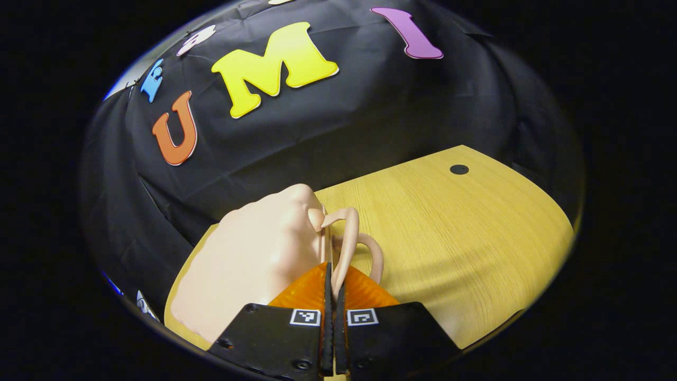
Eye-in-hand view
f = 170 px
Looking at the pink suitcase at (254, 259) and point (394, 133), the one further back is point (394, 133).
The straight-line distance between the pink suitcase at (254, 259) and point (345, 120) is 392 mm.
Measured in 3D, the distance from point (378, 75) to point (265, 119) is 326 mm.
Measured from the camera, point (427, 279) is 180 mm away.
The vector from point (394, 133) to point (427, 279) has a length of 392 mm.
